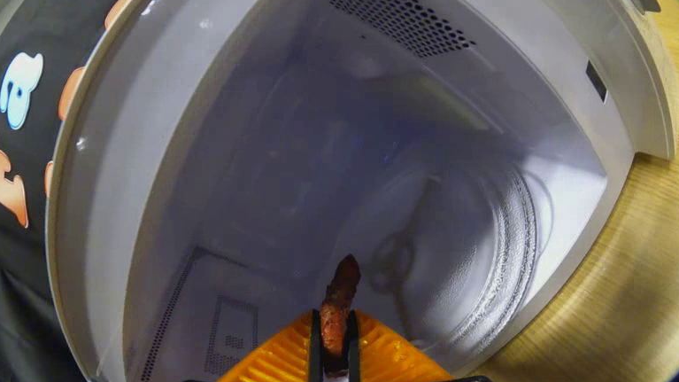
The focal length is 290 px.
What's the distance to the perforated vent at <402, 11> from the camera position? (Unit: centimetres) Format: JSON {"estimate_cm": 9.3}
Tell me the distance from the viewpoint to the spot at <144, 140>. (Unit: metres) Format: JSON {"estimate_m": 0.060}
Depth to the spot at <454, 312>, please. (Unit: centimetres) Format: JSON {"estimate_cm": 16.4}
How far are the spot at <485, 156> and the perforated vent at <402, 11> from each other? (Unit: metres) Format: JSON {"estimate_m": 0.144}
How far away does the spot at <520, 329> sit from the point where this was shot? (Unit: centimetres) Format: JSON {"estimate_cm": 13.6}
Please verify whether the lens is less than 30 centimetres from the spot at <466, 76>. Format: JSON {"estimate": true}
